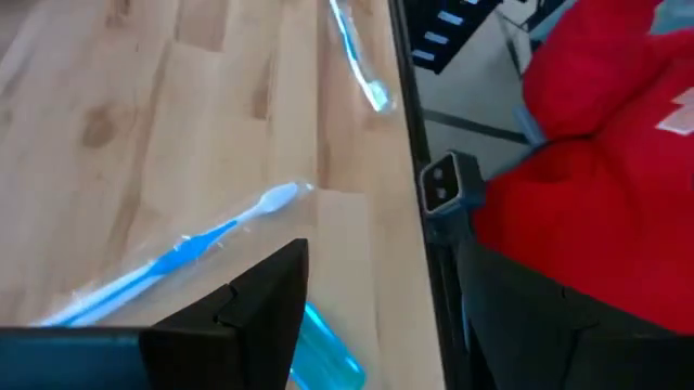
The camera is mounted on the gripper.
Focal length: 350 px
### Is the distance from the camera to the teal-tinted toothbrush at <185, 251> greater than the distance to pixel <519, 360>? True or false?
true

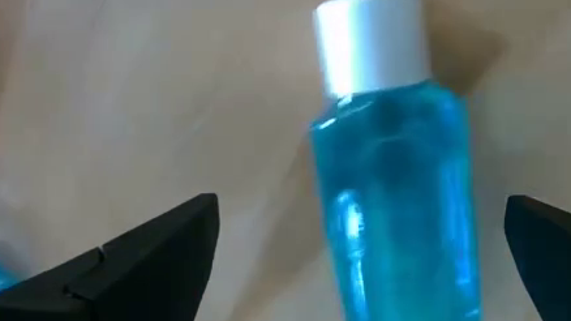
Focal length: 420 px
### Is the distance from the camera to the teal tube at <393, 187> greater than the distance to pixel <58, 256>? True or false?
false

